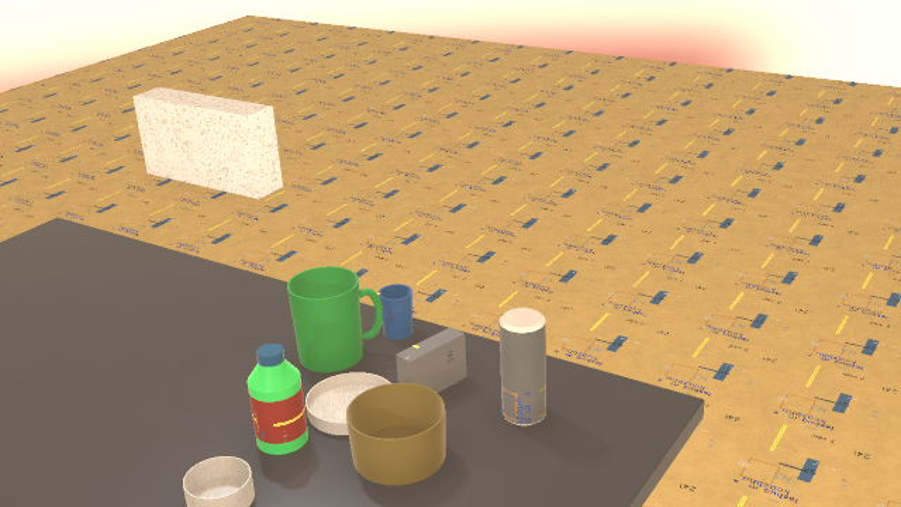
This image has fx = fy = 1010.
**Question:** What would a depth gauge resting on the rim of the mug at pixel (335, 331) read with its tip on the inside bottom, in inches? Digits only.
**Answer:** 4

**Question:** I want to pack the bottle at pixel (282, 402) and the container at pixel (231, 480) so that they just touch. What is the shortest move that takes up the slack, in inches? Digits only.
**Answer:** 2

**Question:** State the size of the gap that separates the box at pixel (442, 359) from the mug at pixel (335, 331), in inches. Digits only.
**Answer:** 4

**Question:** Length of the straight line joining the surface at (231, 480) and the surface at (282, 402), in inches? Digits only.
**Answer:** 4

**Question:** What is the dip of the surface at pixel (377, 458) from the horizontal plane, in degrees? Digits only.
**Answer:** 87

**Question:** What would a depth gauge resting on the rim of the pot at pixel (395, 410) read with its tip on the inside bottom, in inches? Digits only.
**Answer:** 2

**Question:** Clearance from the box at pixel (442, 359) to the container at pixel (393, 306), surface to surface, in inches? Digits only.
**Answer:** 4

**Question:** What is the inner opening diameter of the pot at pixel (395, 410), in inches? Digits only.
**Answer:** 4

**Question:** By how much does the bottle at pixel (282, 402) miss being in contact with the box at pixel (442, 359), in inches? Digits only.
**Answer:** 5

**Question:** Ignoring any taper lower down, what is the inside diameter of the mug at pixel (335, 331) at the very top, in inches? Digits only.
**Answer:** 3

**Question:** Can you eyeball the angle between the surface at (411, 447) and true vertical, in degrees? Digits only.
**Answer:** 2

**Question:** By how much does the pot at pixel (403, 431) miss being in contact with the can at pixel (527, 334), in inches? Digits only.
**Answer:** 3

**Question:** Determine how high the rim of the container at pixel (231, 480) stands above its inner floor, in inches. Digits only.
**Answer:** 1

